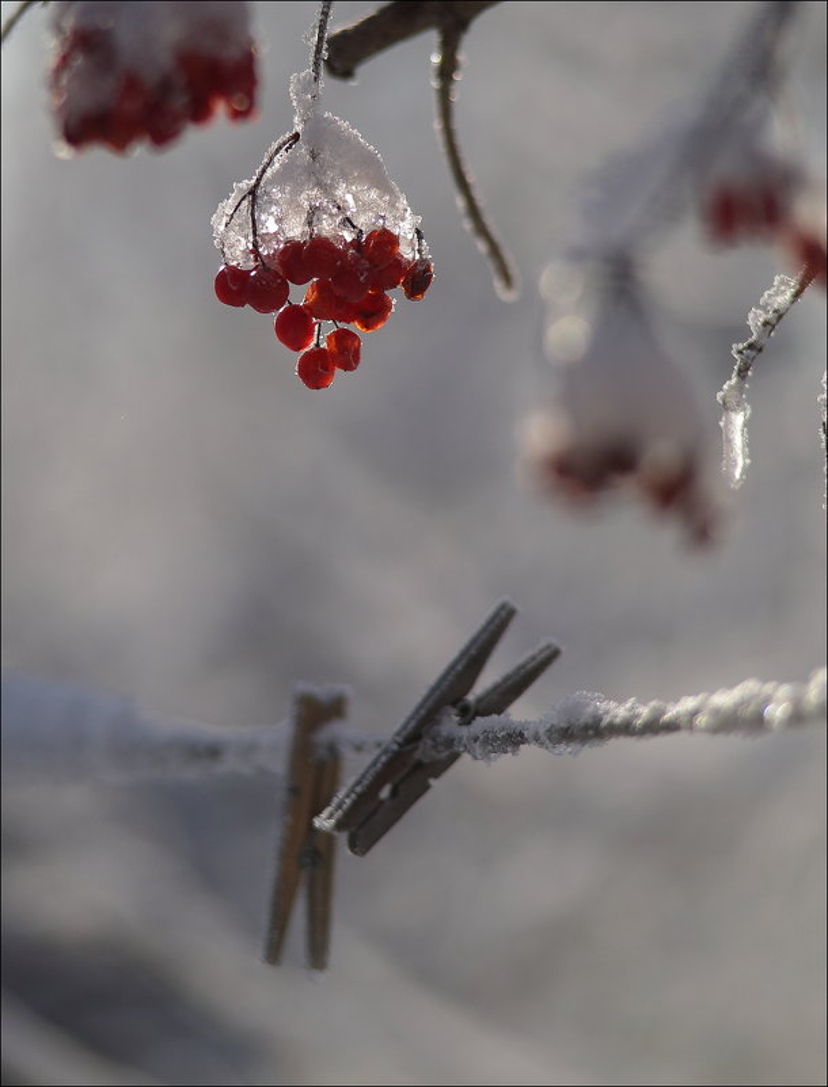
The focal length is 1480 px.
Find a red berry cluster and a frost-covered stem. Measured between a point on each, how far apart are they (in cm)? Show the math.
Red berry cluster: pixel (326, 295), depth ≈ 35.5 cm
Frost-covered stem: pixel (456, 159), depth ≈ 31.2 cm
Offset across the image ≈ 3.7 cm
Depth offset = 35.5 - 31.2 = 4.3 cm
Total distance = sqrt(offset across the image^2 + depth offset^2) = sqrt(3.7^2 + 4.3^2) = 5.7 cm
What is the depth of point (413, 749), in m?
0.497
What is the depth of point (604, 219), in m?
0.210
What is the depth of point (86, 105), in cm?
26.5
